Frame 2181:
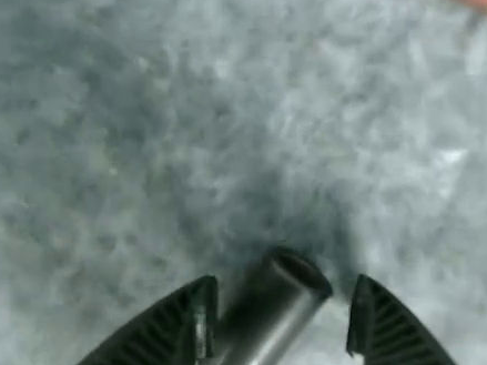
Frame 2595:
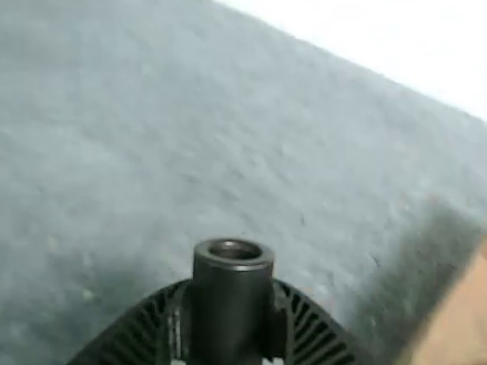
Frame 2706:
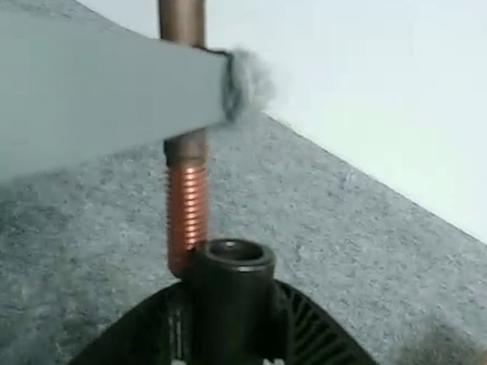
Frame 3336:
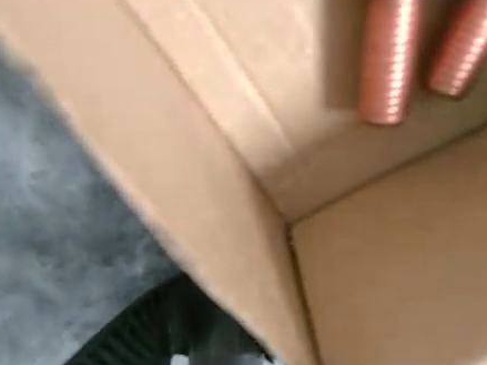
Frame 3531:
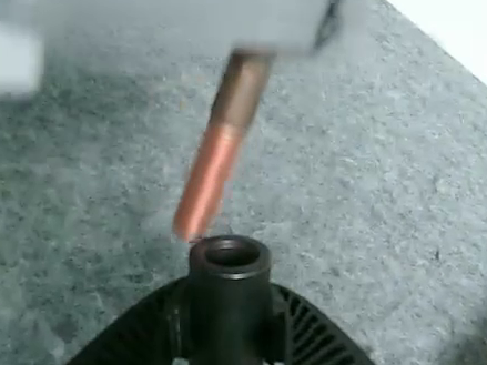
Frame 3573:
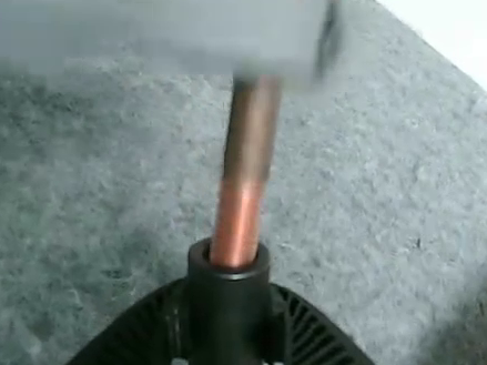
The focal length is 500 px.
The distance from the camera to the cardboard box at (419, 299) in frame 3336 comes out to 72 mm.
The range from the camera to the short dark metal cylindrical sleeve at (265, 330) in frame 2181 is 115 mm.
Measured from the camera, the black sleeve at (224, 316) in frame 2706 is 111 mm away.
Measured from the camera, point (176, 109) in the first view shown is 115 mm away.
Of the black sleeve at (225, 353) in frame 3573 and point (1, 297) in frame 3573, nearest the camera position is the black sleeve at (225, 353) in frame 3573.
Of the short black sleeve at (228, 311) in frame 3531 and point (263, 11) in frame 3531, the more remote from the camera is the short black sleeve at (228, 311) in frame 3531.
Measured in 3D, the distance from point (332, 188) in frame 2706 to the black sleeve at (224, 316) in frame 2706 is 318 mm.
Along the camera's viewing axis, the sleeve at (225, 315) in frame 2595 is 111 mm out.
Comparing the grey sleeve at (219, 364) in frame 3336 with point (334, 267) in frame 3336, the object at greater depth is the grey sleeve at (219, 364) in frame 3336.
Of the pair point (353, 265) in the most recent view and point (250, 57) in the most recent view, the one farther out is point (353, 265) in the most recent view.
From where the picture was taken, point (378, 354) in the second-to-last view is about 215 mm away.
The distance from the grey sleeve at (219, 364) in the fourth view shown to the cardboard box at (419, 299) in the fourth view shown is 55 mm.
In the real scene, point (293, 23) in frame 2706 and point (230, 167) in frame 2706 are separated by 154 mm, point to point.
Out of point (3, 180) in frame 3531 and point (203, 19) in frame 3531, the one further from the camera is point (3, 180) in frame 3531.
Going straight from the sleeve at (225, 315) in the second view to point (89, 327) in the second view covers 116 mm.
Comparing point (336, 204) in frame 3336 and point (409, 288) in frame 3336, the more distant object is point (336, 204) in frame 3336.
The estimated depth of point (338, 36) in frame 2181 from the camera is 107 mm.
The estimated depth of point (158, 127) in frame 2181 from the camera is 116 mm.
